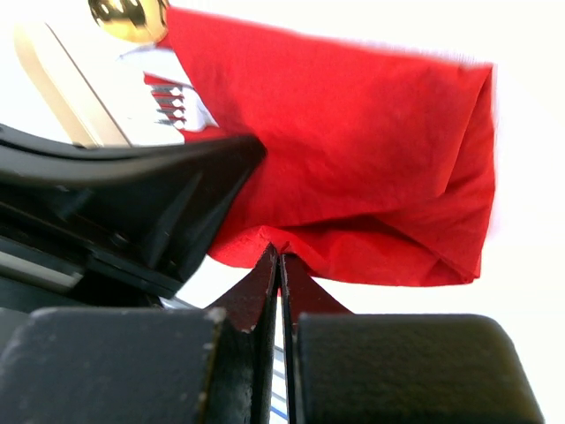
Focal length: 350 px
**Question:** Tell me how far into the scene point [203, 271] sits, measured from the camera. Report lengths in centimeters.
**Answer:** Depth: 29 centimeters.

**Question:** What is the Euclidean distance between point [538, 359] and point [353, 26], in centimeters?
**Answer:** Close to 16 centimeters.

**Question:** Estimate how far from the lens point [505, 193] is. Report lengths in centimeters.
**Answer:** I'd say 13 centimeters.

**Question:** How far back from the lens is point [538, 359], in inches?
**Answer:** Somewhere near 6 inches.

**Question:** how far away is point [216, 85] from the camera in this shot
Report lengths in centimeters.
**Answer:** 18 centimeters or so.

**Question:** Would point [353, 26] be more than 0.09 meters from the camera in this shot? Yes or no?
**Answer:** Yes.

